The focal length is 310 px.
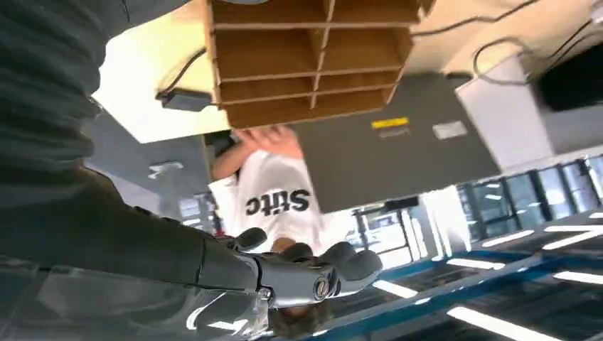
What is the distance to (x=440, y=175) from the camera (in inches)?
21.37

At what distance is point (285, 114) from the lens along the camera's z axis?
352mm

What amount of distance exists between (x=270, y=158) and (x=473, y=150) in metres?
0.642

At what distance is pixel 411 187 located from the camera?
523 mm

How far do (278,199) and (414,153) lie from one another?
56.2 cm

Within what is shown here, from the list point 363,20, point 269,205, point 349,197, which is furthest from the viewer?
point 269,205

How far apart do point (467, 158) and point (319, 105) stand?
0.356 m

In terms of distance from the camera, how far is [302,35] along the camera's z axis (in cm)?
31.8

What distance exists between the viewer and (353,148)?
53.8cm

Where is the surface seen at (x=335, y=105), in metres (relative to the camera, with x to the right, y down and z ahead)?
(0.040, -0.080, 0.367)

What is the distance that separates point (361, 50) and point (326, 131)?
22.1cm

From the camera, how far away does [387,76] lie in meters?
0.358

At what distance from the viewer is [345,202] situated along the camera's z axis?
0.492m

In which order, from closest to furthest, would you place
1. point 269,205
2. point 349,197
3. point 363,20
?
point 363,20 < point 349,197 < point 269,205

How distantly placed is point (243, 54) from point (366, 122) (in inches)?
12.74

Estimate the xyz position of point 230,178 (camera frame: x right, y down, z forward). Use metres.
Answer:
(-0.246, 0.021, 1.066)

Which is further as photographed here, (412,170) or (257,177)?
(257,177)

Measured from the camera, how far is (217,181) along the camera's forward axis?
3.493ft

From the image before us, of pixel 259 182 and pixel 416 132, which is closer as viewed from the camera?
pixel 416 132

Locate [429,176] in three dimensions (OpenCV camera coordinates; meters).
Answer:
(0.225, 0.007, 0.538)

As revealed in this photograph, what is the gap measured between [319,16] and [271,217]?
809mm

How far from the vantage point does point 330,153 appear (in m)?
0.528

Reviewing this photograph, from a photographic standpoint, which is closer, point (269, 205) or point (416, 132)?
point (416, 132)
